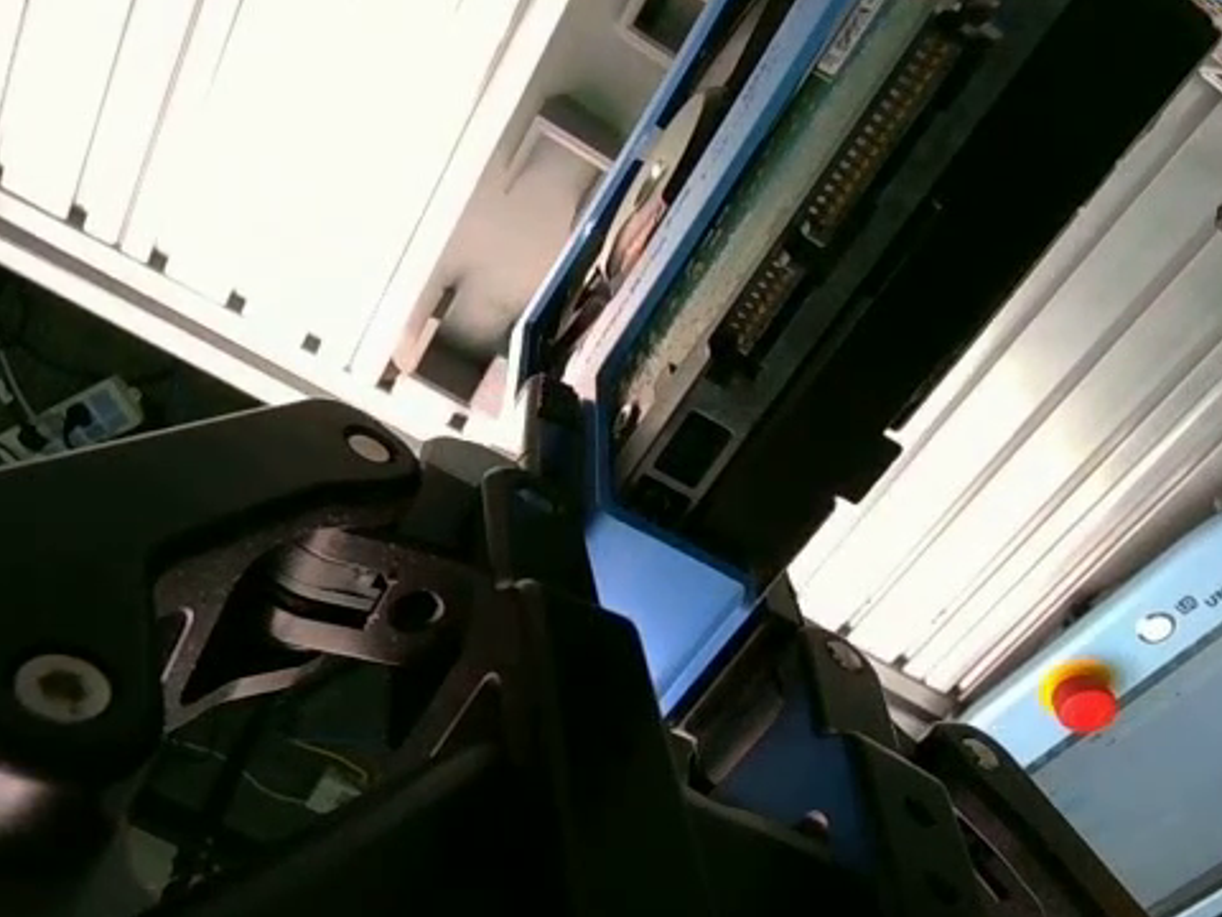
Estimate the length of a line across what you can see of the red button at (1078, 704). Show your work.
Real span ≈ 3.0 cm
Edge pixels: (1052, 704), (1116, 704)
Span in pixels = 1116 − 1052 = 64 px
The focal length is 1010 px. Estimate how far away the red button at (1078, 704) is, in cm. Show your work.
Distance = focal length × real span / span in pixels = 1010 × 3.0 / 64 = 47.3 cm
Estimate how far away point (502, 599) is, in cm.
9.8
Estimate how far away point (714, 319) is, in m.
0.128
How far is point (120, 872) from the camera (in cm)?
7.1
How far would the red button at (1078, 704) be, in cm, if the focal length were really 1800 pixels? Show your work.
Distance = focal length × real span / span in pixels = 1800 × 3.0 / 64 = 84.4 cm
